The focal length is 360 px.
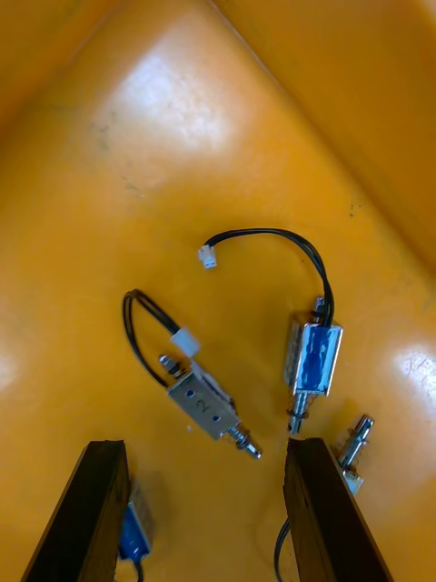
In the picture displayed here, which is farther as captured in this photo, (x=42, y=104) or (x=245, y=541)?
(x=245, y=541)

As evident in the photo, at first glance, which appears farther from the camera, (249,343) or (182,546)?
(182,546)

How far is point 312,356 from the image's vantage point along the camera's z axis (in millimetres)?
137

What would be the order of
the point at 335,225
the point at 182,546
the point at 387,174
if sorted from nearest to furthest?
1. the point at 387,174
2. the point at 335,225
3. the point at 182,546

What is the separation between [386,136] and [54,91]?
11.0 centimetres

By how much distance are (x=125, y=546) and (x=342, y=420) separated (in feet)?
0.360

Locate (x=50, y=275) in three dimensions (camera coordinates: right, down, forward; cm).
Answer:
(-6.2, -0.2, 13.8)

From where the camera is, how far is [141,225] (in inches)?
5.33

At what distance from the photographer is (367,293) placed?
0.146 m

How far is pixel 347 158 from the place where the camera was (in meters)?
0.128

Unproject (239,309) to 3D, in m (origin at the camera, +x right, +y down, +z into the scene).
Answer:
(0.012, 0.011, 0.145)

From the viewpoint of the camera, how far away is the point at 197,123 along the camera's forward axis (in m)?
0.128

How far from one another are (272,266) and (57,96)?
100 mm

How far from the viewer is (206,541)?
0.559 feet

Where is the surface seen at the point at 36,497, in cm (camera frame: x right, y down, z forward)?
(-7.8, 9.8, 16.0)

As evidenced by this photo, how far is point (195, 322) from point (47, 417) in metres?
0.076

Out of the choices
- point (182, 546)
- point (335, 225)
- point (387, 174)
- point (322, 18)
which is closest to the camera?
point (322, 18)

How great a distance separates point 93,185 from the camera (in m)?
0.131

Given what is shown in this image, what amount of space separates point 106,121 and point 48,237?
0.048 metres

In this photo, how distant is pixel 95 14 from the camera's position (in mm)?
116

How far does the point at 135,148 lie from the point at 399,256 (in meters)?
0.111

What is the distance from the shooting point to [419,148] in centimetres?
9.5

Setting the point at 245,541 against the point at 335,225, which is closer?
the point at 335,225
